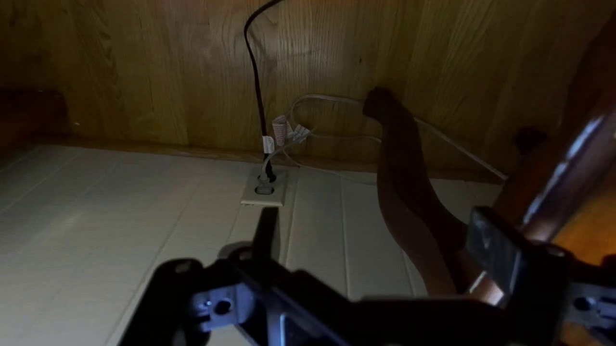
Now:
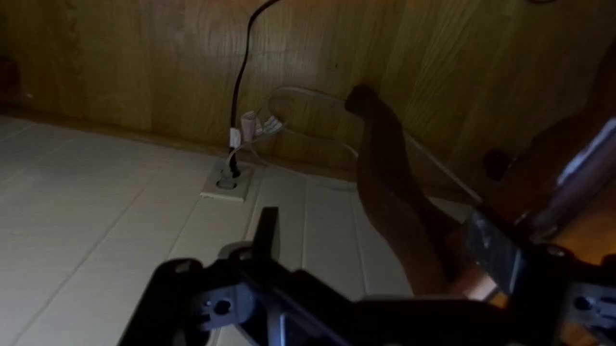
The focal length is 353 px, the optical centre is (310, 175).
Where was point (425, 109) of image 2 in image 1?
[455, 94]
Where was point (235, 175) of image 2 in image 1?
[271, 180]
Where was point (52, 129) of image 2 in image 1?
[100, 152]
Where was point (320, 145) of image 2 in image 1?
[351, 141]
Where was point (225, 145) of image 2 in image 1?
[259, 152]
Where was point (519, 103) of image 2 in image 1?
[556, 76]
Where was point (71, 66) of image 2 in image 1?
[111, 92]
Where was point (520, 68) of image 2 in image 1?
[555, 40]
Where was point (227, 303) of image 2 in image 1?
on the gripper
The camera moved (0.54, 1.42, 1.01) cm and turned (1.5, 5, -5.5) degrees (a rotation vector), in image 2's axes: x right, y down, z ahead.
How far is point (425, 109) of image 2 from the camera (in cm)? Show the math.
In image 1: (455, 94)
Lens distortion: small
Corrected for the turn = (455, 94) rotated by (-1.5, -5, 5.5) degrees = (426, 118)
Disparity in y = 118 − 109 = 9 px, too small to triangulate
Depth by eye ≈ 62.0 cm
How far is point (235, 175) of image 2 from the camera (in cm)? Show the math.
In image 1: (271, 180)
Lens distortion: small
Corrected for the turn = (271, 180) rotated by (-1.5, -5, 5.5) degrees = (239, 184)
Disparity in y = 184 − 175 = 9 px, too small to triangulate
Depth by eye ≈ 58.6 cm
